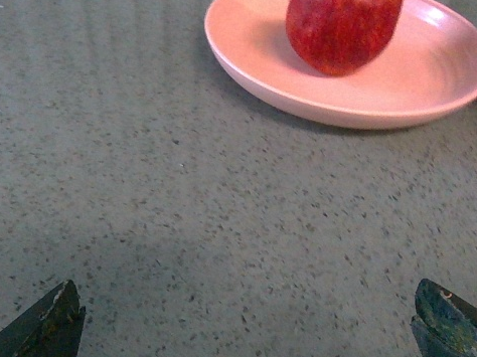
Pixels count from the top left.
The end effector points straight at the plate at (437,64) after shifting 0.16 m right and 0.01 m up.
Along where the gripper points, the separation between its tips and the apple is 0.18 m.
In the end effector frame, the vertical misalignment between the approach axis and the apple is 0.05 m up.
Along where the gripper points, the separation between its tips and the plate is 0.22 m.
Relative to the end effector, the apple falls on the right.
